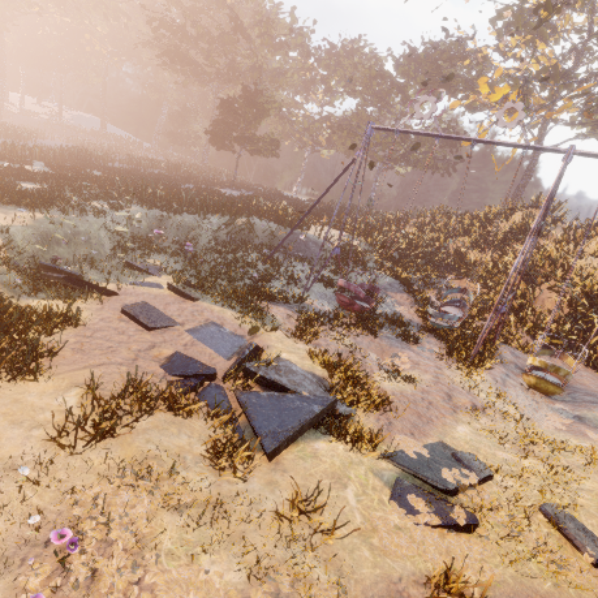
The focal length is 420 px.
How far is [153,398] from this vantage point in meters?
6.50

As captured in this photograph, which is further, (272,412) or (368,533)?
(272,412)

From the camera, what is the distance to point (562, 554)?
6286 mm

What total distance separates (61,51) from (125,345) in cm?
8264

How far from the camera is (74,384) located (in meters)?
6.41

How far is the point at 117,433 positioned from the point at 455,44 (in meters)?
46.6

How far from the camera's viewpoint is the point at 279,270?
17803mm

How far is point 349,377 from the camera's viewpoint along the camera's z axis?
9149 millimetres

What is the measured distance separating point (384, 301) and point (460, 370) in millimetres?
5919

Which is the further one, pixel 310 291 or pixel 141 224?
pixel 141 224

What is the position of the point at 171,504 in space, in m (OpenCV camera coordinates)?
(-1.55, 2.48, 4.79)

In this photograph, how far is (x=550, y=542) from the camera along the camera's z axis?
640cm

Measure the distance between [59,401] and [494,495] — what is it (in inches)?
281

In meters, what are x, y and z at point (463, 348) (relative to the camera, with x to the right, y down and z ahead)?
(4.92, 1.54, 13.37)

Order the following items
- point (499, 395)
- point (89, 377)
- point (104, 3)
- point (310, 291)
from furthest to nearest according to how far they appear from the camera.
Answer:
1. point (104, 3)
2. point (310, 291)
3. point (499, 395)
4. point (89, 377)

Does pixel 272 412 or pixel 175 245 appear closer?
pixel 272 412

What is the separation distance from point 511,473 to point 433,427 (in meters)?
1.49

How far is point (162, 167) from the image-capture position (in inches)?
1687

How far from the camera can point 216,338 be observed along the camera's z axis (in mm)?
10088

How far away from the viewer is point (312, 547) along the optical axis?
4968 mm

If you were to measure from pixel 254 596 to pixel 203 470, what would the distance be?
2.01 m

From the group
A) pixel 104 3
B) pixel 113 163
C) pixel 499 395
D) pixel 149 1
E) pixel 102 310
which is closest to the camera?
pixel 102 310

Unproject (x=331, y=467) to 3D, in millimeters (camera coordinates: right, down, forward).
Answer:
(487, 2716, 6720)
